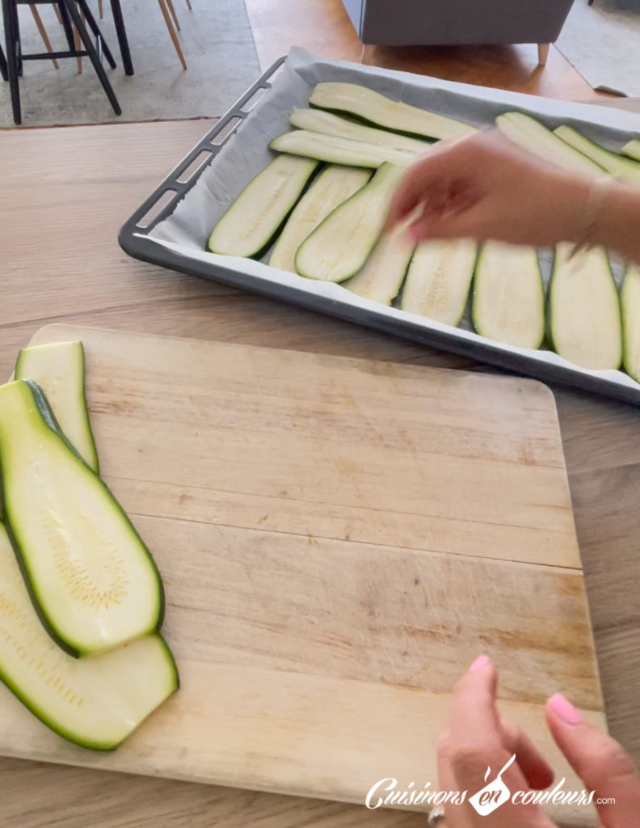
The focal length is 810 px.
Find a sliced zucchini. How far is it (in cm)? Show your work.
Pixel: (385, 111)
Edge pixels: (313, 91), (476, 131)
Size in pixels = sqrt((476 - 313)**2 + (131 - 91)**2) = 168 px
True size ~ 15.0 cm
Distance = focal length * true size / size in pixels = 810 * 15.0 / 168 = 72.3 cm
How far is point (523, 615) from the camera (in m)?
0.397
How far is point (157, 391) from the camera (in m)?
0.465
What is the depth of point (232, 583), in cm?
40.0
